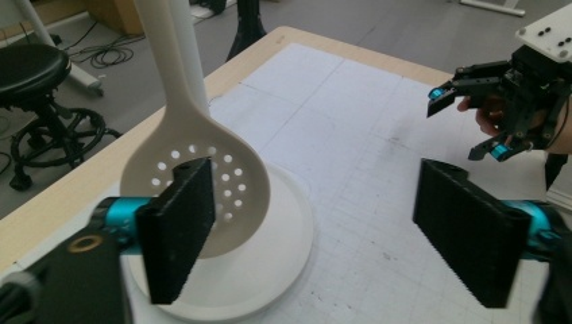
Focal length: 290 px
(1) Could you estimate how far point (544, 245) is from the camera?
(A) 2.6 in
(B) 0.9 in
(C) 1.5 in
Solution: (A)
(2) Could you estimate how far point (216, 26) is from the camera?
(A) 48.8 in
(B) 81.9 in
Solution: (B)
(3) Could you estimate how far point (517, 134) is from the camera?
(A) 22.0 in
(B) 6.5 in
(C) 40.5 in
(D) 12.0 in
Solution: (D)
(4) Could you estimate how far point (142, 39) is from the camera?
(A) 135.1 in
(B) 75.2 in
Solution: (B)
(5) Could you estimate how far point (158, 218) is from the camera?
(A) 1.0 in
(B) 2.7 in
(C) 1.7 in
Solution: (B)
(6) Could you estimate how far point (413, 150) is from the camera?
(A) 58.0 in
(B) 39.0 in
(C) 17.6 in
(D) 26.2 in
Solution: (C)
